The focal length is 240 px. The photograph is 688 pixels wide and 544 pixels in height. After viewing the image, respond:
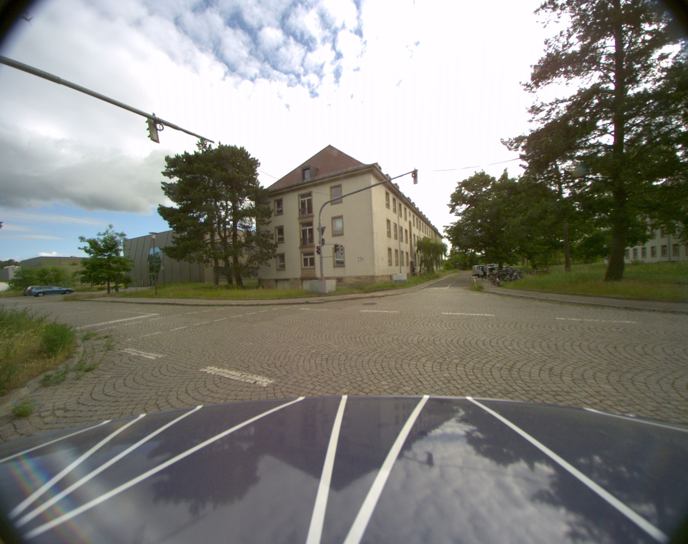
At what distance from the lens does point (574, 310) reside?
8961mm

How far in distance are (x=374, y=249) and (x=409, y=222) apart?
1706 centimetres

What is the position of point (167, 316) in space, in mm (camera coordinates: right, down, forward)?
(-7987, 1876, 10865)

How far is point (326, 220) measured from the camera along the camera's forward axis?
89.9 feet

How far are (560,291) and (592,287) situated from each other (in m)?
2.34

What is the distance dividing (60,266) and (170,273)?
56.8 meters

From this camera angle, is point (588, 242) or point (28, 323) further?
point (588, 242)

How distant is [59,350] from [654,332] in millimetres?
12545

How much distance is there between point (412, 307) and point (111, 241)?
107 ft

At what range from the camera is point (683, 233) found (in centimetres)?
1156

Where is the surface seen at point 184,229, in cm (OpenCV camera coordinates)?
(-1727, -485, 2597)

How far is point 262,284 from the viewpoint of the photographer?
32419 millimetres

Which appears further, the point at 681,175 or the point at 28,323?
the point at 681,175

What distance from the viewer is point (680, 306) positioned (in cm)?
816

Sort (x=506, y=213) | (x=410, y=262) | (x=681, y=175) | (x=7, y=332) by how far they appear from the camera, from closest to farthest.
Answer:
1. (x=7, y=332)
2. (x=681, y=175)
3. (x=506, y=213)
4. (x=410, y=262)

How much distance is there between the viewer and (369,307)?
37.3ft

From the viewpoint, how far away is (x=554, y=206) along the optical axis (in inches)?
483

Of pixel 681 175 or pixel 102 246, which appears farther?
pixel 102 246

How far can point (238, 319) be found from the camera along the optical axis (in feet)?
30.9

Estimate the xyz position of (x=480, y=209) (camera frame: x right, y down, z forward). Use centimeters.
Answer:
(1442, -693, 2576)

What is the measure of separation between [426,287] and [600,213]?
12.4 meters

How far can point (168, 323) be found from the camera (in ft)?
30.0

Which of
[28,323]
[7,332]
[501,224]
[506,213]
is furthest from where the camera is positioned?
[506,213]
